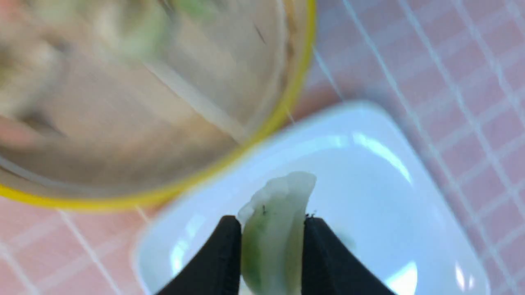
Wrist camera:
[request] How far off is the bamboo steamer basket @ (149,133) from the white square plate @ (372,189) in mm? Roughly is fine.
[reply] 189
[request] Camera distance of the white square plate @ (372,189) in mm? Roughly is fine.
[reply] 319
